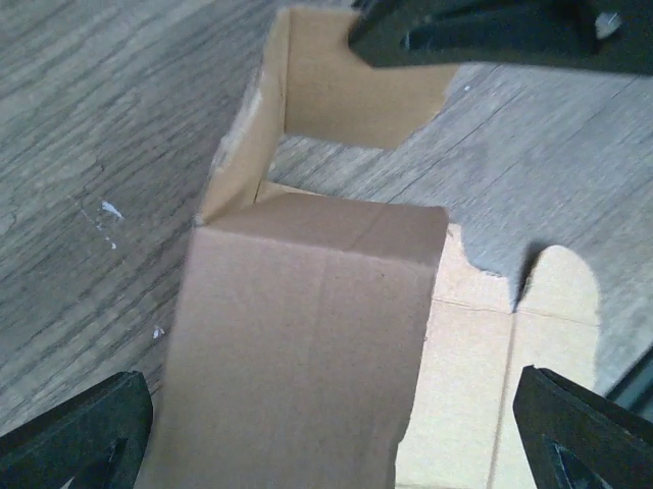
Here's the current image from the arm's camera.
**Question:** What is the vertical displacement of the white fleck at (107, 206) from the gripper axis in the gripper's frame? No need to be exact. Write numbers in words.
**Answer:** up nine millimetres

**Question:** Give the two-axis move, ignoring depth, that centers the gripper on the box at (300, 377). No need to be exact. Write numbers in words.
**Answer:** left seven millimetres / up six millimetres

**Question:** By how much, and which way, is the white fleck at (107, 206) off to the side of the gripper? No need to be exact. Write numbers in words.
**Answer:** left one hundred nine millimetres

